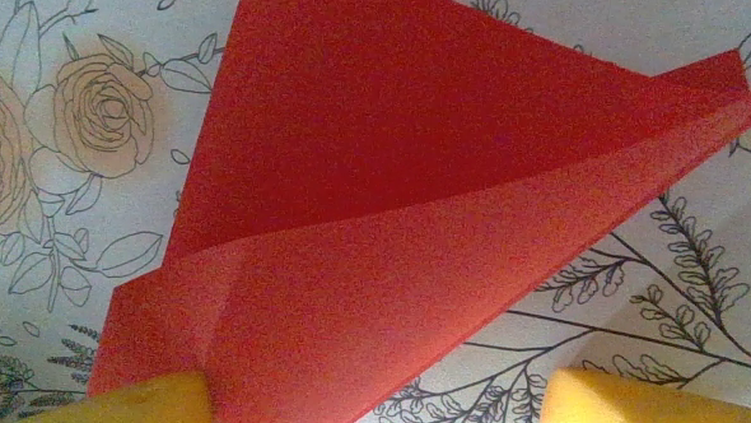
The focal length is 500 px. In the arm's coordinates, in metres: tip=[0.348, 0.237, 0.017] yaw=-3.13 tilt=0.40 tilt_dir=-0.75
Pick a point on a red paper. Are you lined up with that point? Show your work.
Red paper: at (409, 156)
Going straight down, the gripper lands at: (384, 392)
Error right in the image ≈ 0.006 m
Error up in the image ≈ 0.044 m
Image right, in the arm's axes = (cos(yaw), sin(yaw)) = (cos(-3.13), sin(-3.13)) = (-1.000, -0.012)
Image up, in the arm's axes = (-sin(yaw), cos(yaw)) = (0.012, -1.000)
Move = error right · image right + error up · image up = 0.006 · (-1.000, -0.012) + 0.044 · (0.012, -1.000) = (-0.005, -0.044) m
Goal = tip + move = (0.348, 0.237) + (-0.005, -0.044) = (0.343, 0.193) m
Distance to move = √((-0.005)² + (-0.044)²) = 0.044 m
Lined up (within 0.02 m)? 0.044 ≥ 0.02, so no
